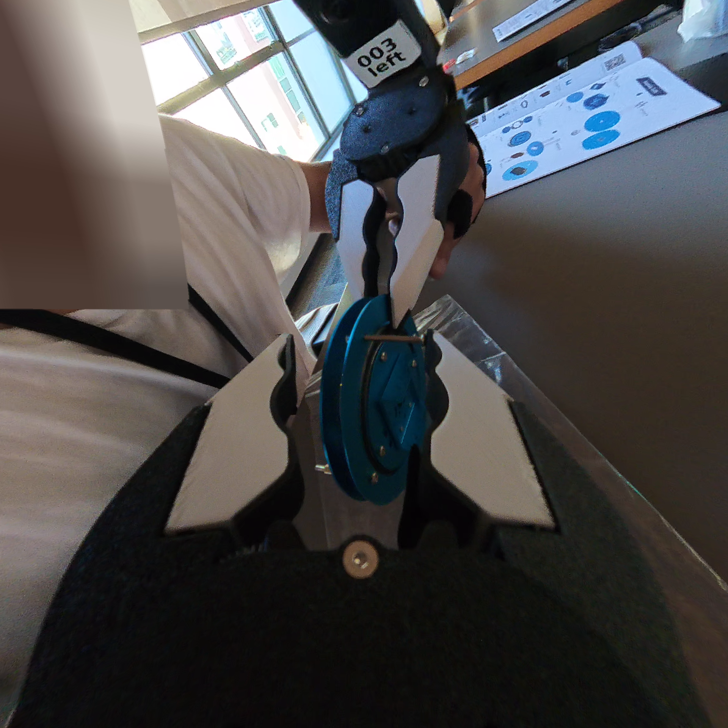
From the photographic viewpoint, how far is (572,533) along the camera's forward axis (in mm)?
59

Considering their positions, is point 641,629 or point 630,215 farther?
point 630,215

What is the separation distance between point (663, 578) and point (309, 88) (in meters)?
4.409

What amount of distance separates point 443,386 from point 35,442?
25.9 cm

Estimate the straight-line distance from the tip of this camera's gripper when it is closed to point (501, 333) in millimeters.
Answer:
149

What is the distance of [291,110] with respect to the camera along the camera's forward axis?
2959 millimetres

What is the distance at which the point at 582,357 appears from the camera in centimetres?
20.6

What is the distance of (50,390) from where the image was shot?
0.205 m

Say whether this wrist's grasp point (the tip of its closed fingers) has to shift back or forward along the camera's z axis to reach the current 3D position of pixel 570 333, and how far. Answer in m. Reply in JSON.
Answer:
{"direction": "forward", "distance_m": 0.069}

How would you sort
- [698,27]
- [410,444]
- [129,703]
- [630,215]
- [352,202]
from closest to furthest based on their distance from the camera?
[129,703] < [410,444] < [352,202] < [630,215] < [698,27]

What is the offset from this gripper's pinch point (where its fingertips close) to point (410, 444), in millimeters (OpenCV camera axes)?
(27, 61, 22)

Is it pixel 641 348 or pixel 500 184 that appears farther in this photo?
pixel 500 184

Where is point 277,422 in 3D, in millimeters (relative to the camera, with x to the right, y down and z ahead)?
(-24, 16, 86)

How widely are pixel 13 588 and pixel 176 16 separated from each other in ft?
8.747

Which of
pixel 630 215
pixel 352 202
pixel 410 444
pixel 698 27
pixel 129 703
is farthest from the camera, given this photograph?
pixel 698 27

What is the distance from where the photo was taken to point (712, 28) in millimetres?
353

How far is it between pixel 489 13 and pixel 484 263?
157.5 centimetres

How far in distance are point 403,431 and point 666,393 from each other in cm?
15.0

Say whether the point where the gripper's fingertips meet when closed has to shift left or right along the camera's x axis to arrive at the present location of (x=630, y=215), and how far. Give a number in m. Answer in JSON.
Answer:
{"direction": "right", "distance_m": 0.229}

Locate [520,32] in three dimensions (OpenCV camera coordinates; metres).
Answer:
(0.404, -0.858, 0.789)

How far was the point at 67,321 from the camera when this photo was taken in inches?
8.30

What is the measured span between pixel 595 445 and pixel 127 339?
329 mm

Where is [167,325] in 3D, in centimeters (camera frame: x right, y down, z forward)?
(-17.2, -3.4, 26.7)

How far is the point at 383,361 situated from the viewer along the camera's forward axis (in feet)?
0.518

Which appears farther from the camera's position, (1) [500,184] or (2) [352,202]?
(1) [500,184]

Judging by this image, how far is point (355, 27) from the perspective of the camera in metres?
0.156

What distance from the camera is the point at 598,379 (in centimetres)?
19.3
